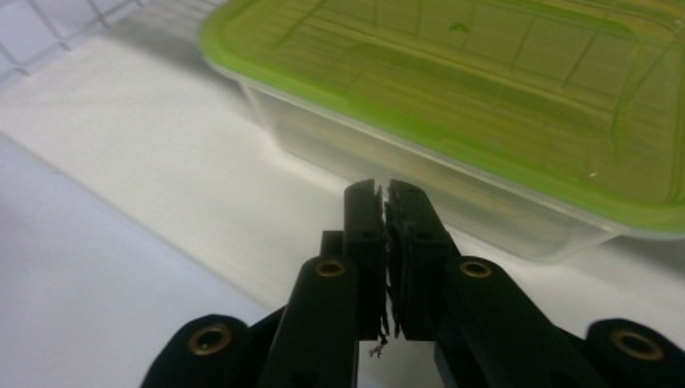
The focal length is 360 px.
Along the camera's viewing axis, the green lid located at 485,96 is 6.7 inches out.
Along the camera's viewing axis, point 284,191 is 5.6 inches out.
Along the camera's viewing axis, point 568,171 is 5.7 inches out.
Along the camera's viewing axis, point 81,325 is 5.1 inches out.
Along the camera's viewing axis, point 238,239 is 5.2 inches out.
